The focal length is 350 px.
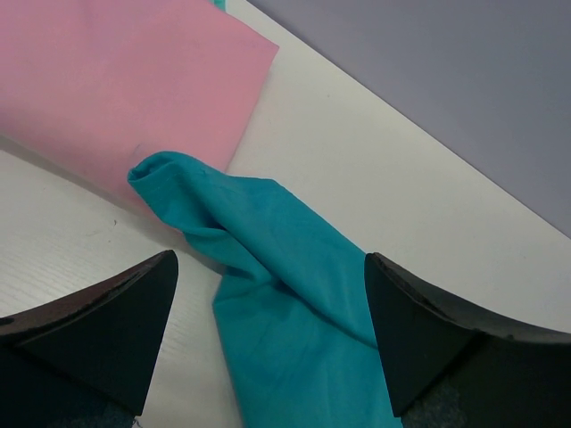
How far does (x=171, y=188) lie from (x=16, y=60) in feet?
0.41

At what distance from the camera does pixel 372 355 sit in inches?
12.45

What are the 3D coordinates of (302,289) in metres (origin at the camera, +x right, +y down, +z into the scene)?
(0.016, 0.059, 0.292)

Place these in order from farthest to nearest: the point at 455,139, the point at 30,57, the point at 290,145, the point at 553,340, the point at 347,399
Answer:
1. the point at 455,139
2. the point at 290,145
3. the point at 347,399
4. the point at 30,57
5. the point at 553,340

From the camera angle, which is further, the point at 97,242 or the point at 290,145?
the point at 290,145

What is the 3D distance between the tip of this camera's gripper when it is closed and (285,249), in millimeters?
150

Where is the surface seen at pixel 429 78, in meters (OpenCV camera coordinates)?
(0.171, -0.165, 0.409)

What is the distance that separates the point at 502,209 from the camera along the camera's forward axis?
1.611 feet

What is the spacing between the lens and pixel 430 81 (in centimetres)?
41.3

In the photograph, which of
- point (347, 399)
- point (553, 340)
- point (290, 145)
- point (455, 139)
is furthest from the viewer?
point (455, 139)

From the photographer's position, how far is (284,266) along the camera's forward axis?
28.8cm

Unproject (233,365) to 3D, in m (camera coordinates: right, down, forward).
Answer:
(-0.038, 0.110, 0.262)

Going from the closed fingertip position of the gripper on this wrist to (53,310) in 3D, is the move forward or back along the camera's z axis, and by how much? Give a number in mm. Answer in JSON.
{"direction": "back", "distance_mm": 67}

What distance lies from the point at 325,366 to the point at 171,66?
279mm

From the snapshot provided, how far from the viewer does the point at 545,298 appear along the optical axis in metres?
0.47

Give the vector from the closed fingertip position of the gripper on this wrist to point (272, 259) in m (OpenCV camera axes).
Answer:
(-0.004, 0.016, 0.135)

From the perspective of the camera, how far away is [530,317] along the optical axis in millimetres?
438

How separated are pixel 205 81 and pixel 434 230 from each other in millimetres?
301

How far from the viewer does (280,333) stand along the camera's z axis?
285 millimetres

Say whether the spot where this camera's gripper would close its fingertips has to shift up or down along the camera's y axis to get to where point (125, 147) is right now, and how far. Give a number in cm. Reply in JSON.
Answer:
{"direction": "up", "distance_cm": 6.7}

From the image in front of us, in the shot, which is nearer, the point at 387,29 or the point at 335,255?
the point at 335,255

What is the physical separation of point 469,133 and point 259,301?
358 mm

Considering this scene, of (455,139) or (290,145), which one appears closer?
(290,145)

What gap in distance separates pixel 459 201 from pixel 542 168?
0.12 m

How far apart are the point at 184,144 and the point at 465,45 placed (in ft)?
1.01

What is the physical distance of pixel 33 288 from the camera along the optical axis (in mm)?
226

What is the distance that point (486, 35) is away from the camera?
1.145 ft
